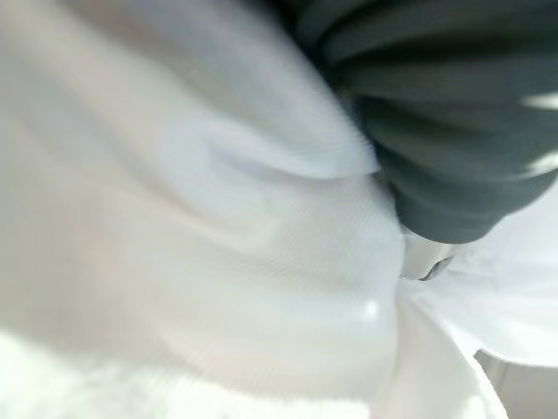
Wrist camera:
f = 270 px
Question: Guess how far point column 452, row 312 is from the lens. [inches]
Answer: about 4.7 inches

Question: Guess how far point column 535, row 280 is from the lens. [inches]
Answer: about 5.5 inches

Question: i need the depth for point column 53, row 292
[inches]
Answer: about 2.8 inches

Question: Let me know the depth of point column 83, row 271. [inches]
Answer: about 3.0 inches

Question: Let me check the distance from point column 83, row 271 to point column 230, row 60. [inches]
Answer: about 2.7 inches

